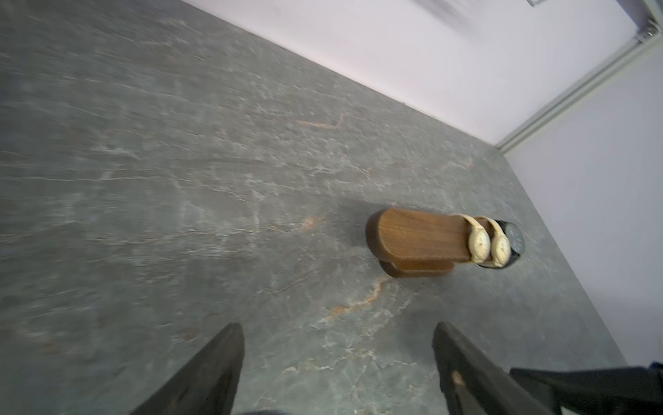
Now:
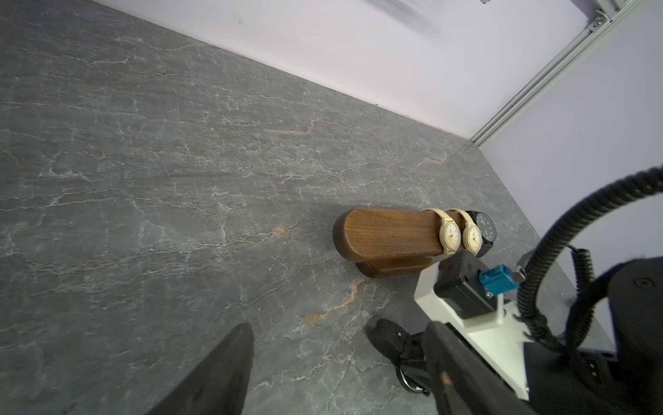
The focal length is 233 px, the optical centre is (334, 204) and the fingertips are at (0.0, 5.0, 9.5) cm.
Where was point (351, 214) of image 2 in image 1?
[385, 213]
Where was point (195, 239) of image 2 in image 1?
[231, 224]
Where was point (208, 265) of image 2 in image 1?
[242, 249]
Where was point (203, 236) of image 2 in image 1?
[238, 221]
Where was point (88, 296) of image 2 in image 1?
[135, 268]
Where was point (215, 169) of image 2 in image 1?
[250, 156]
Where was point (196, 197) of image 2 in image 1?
[232, 182]
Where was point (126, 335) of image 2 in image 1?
[169, 309]
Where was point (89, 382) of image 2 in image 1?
[137, 349]
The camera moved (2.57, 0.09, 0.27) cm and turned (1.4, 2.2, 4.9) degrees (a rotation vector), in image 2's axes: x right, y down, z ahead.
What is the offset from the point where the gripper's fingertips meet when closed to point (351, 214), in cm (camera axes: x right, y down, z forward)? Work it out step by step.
Same point in image 1: (385, 213)
Lens distortion: small
Corrected for the turn = (385, 213) rotated by (-1.4, -2.2, -4.9) degrees = (377, 215)
Shift in x = 377 - 351 = 26 px
Pixels from centre = 377 - 334 = 43 px
Depth = (focal length · move right - pixels from centre · move ahead) / shift = (233 · 2.57 - 43 · 0.27) / 26 = (598.81 - 11.61) / 26 = 587.2 / 26 = 22.6 cm
Right of the camera = (x - centre x) · depth / focal length = (351 - 334) · 22.6 / 233 = 1.6 cm
Down from the camera = (y - centre y) · depth / focal length = (214 - 204) · 22.6 / 233 = 1.0 cm
From the fingertips = (right, down, depth) - fingertips = (1.6, 1.0, 22.6) - (0.0, 5.0, 9.5) = (1.6, -4.0, 13.1) cm
If I closed now, would that point be between the fingertips? no
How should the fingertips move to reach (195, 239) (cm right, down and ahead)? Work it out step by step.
Same point in image 1: (231, 224)
Lens distortion: small
Corrected for the turn = (231, 224) rotated by (-1.4, -2.2, -4.9) degrees = (222, 239)
Shift in x = 222 - 195 = 27 px
Pixels from centre = 222 - 334 = -112 px
Depth = (focal length · move right - pixels from centre · move ahead) / shift = (233 · 2.57 - (-112) · 0.27) / 27 = (598.81 - (-30.24)) / 27 = 629.05 / 27 = 23.3 cm
Right of the camera ≈ -13.9 cm
Down from the camera ≈ 3.3 cm
From the fingertips = (right, down, depth) - fingertips = (-13.9, 3.3, 23.3) - (0.0, 5.0, 9.5) = (-13.9, -1.7, 13.8) cm
If I closed now, would that point be between the fingertips? no
